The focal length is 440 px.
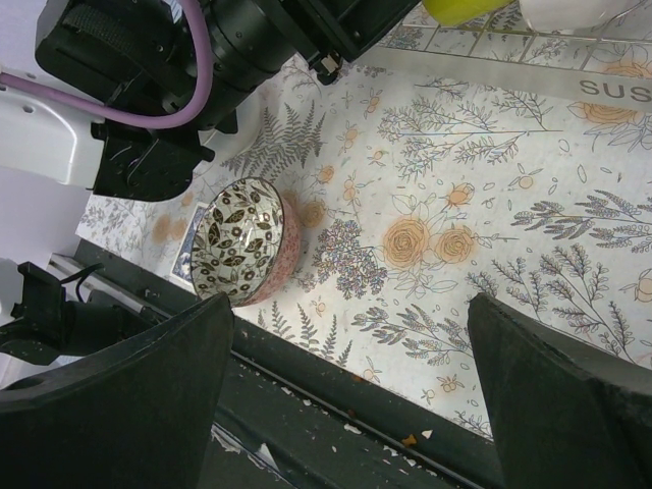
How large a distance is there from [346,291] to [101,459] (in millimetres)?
292

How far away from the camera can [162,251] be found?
557mm

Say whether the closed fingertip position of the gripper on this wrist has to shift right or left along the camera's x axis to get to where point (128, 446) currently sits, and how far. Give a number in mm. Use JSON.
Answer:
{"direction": "left", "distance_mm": 45}

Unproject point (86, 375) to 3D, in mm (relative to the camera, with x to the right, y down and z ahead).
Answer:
(-44, 24, 83)

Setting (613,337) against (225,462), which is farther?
(225,462)

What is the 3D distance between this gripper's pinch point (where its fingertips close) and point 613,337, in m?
0.179

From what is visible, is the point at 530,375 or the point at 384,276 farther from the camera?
the point at 384,276

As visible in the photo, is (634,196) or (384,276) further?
(384,276)

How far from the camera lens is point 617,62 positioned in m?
0.277

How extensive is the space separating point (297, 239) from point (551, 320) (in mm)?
200

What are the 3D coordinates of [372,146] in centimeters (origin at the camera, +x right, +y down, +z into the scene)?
(4.1, -8.7, 38.9)

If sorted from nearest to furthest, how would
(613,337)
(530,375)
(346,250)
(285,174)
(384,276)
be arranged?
(530,375), (613,337), (384,276), (346,250), (285,174)

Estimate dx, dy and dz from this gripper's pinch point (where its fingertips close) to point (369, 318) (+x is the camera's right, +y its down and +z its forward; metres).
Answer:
(0.026, 0.037, 0.191)

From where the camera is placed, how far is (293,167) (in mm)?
447

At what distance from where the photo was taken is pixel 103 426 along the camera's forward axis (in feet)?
0.248

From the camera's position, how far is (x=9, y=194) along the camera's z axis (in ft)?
2.324

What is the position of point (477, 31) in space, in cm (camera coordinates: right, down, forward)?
(12.4, -17.5, 35.4)

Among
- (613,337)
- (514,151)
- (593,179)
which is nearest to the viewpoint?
(613,337)

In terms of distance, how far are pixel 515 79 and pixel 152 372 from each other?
317mm

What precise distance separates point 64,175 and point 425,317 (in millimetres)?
266

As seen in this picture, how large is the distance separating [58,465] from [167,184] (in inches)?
11.59

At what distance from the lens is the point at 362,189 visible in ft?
1.254

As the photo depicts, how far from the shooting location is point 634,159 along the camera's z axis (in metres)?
0.255

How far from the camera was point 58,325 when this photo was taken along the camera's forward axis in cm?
46.5

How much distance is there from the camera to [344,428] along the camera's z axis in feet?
1.068

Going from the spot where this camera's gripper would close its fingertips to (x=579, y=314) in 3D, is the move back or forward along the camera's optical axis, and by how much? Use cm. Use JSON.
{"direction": "forward", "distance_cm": 10.1}

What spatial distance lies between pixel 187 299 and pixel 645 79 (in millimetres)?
455
